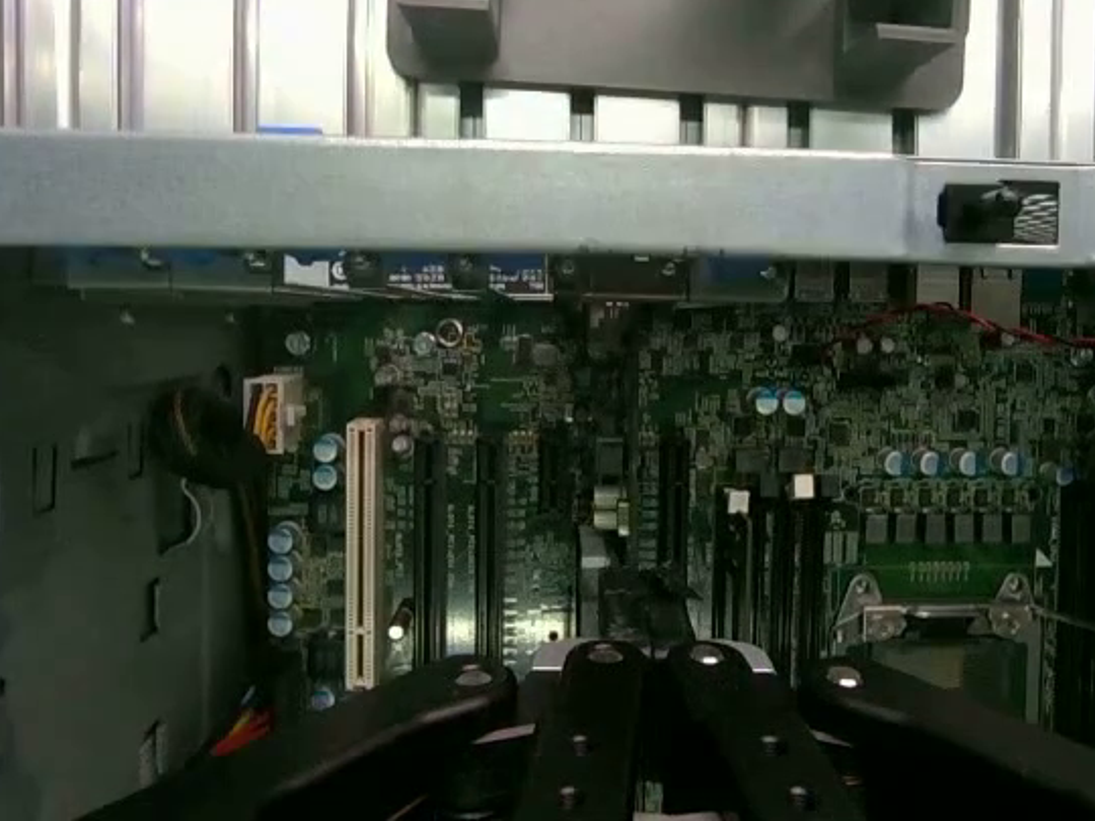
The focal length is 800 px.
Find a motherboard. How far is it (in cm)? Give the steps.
Location: (838, 467)
Edges: (273, 481), (1070, 496)
Size in the image = √((1070 - 273)² + (496 - 481)²) = 797 px
True size ≈ 27.4 cm
Depth = focal length × true size / size in the image = 800 × 27.4 / 797 = 27.5 cm
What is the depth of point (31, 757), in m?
0.159
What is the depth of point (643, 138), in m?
0.289
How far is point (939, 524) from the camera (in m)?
0.275
